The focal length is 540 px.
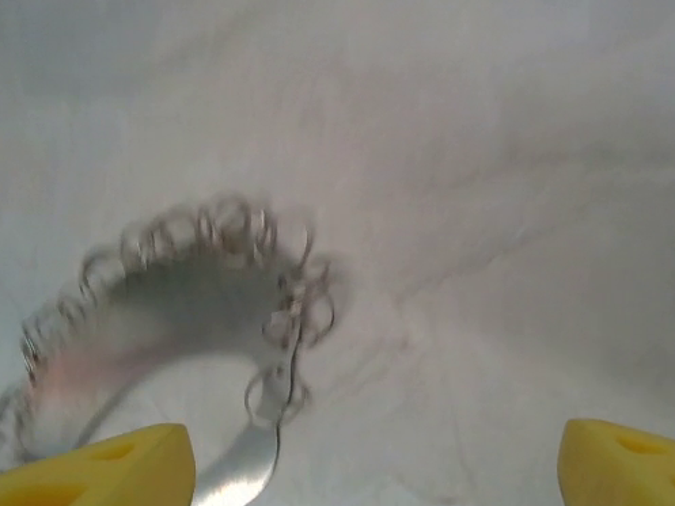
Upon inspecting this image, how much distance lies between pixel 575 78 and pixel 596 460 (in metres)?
0.153

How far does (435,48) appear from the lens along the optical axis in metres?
0.218

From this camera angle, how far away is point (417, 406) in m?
0.188

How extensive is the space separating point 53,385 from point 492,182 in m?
0.237

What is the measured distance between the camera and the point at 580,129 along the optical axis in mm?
183

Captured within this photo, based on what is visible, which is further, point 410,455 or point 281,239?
point 281,239

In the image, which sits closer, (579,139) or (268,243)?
(579,139)

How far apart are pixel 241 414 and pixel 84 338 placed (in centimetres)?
10.5

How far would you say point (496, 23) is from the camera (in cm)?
20.7

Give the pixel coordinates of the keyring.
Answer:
[169, 308]

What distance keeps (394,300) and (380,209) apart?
0.123 ft

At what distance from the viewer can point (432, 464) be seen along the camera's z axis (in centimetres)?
18.1

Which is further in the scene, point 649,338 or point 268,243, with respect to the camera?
point 268,243

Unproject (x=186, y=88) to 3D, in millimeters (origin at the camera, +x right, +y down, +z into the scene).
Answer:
(-79, -86, 283)

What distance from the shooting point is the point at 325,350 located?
21.0 cm

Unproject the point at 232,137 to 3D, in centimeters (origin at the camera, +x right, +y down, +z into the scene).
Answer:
(-5.0, -5.6, 25.9)

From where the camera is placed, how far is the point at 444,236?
198 mm

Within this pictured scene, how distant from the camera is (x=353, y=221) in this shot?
21.7cm
